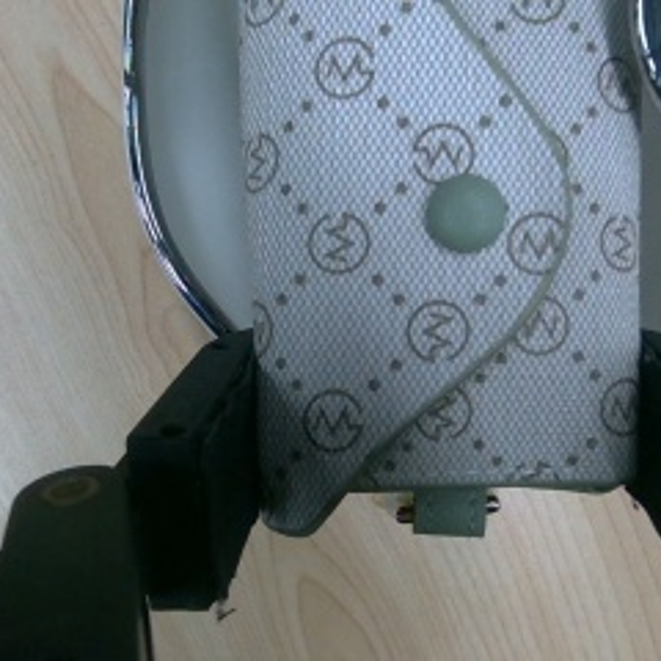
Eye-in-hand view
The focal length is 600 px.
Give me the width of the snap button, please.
about 1.0 cm

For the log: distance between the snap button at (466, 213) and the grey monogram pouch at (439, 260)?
about 0.7 cm

